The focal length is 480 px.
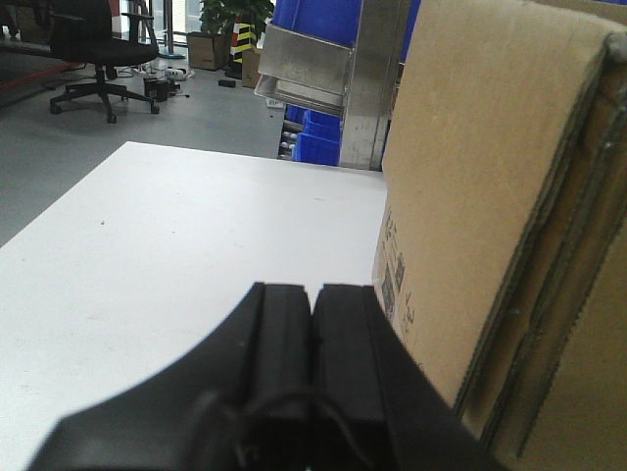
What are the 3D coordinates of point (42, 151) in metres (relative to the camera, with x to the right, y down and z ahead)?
(-1.322, -0.315, 2.482)

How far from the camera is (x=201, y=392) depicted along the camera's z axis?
0.069 m

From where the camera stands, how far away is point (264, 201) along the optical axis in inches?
23.44

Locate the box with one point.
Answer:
(470, 196)

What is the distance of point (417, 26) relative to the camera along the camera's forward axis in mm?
328

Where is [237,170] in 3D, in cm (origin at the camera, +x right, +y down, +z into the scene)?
(-8.9, -6.0, 67.1)

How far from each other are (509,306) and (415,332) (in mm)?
99

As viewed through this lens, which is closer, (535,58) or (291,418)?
(291,418)

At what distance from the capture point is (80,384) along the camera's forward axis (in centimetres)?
31.9

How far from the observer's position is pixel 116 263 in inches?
17.39

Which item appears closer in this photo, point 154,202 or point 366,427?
point 366,427

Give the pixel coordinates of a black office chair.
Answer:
(99, 50)

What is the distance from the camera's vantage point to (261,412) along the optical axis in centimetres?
7.3

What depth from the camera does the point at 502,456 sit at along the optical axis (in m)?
0.157

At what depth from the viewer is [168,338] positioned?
1.199 feet

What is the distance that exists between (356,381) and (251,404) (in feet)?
0.062

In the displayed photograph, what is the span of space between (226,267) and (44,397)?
7.41 inches

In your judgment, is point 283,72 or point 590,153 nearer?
point 590,153

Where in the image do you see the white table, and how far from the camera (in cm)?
(177,246), 47.9 cm
